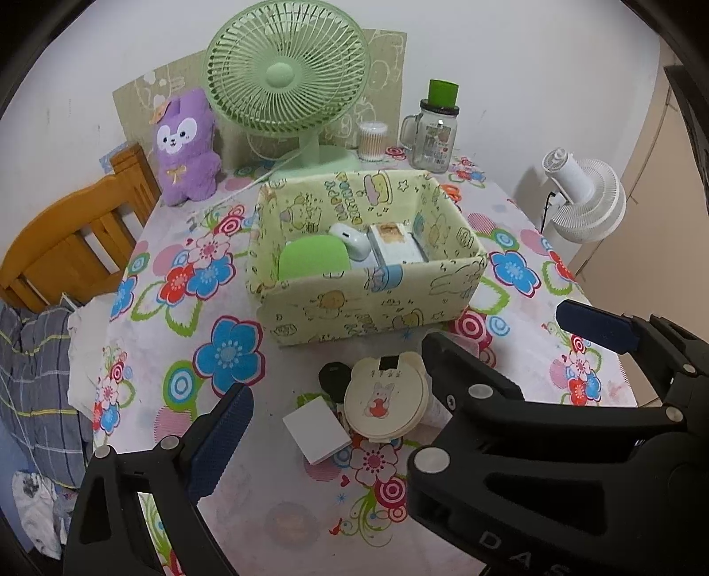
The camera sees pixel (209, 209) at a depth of 40.2 cm.
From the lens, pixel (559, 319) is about 13.4 cm away.
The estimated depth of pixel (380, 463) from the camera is 20.8 cm.
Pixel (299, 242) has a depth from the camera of 29.0 cm.
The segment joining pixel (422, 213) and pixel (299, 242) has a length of 15.0 cm.
